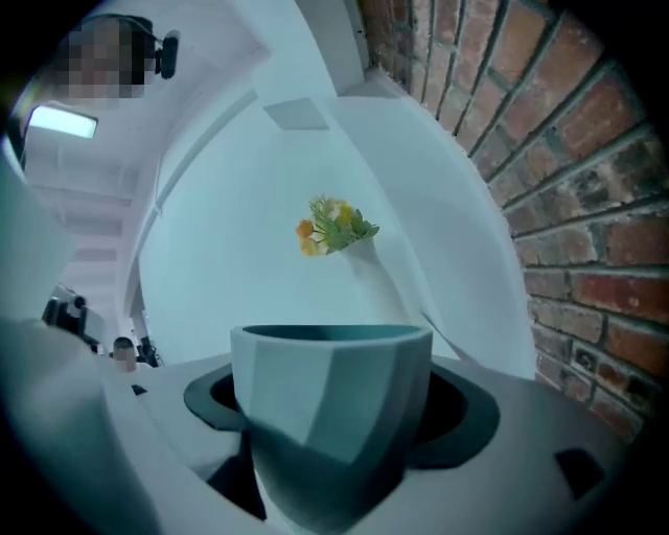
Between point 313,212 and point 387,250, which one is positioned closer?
point 313,212

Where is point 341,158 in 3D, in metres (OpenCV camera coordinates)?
(0.019, -0.370, 0.466)

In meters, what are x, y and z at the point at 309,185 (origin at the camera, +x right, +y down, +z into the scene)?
(-0.088, -0.287, 0.505)

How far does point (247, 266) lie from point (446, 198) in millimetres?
671

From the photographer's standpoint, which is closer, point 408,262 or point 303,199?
point 408,262

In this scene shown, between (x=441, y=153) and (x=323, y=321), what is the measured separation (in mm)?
551

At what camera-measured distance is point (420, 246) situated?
27.6 centimetres

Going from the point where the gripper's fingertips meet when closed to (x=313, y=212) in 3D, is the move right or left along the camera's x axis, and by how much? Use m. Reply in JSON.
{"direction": "left", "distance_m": 0.038}

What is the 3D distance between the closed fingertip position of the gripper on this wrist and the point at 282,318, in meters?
0.491

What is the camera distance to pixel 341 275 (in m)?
0.482

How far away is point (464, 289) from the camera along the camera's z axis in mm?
249

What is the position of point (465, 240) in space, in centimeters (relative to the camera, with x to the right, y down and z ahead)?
(24.5, -5.2, 24.6)

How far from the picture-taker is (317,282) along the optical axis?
504 millimetres

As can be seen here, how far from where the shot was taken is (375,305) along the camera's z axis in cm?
29.4

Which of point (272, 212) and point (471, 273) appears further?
point (272, 212)

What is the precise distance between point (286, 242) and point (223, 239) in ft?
1.170

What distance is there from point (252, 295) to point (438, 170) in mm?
697

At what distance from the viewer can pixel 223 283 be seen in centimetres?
62.8

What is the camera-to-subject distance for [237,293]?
0.603 m

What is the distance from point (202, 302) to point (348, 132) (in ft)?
3.194

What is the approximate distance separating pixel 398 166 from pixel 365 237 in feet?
0.551

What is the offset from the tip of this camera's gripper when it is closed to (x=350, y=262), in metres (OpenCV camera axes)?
(0.037, -0.064, 0.207)

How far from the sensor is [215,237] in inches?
25.18

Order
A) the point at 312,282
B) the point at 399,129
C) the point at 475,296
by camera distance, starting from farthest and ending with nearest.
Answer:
the point at 312,282 → the point at 399,129 → the point at 475,296

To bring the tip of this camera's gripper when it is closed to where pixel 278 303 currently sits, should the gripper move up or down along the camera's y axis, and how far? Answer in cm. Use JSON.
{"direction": "down", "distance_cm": 7.5}

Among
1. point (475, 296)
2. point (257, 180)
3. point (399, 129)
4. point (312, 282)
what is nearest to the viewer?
point (475, 296)

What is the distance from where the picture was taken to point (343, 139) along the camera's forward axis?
345 millimetres
